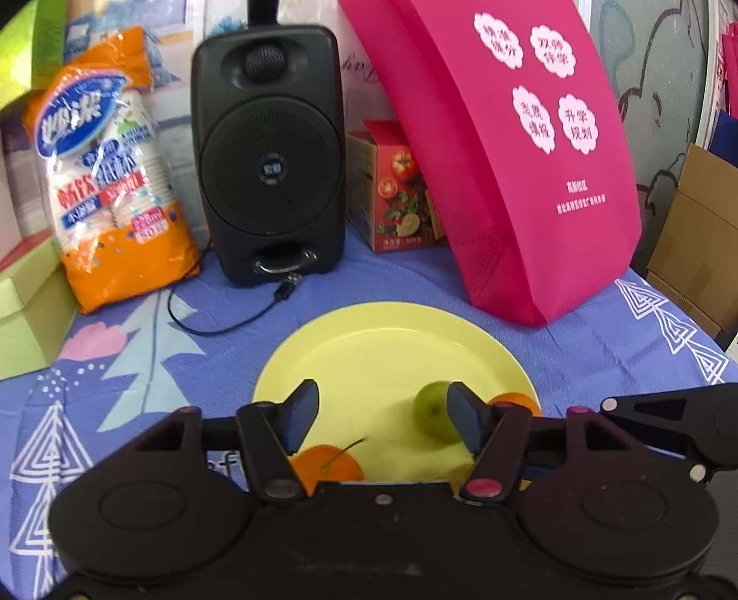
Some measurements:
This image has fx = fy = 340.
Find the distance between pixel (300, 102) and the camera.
Somewhere near 22.8 centimeters.
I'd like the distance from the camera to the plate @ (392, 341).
26.1 centimeters.
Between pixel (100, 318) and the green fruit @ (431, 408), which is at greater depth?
It's pixel (100, 318).
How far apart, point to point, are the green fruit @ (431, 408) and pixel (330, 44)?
It comes to 27.6 centimeters.
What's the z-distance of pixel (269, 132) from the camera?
It's about 23.3 centimeters away.
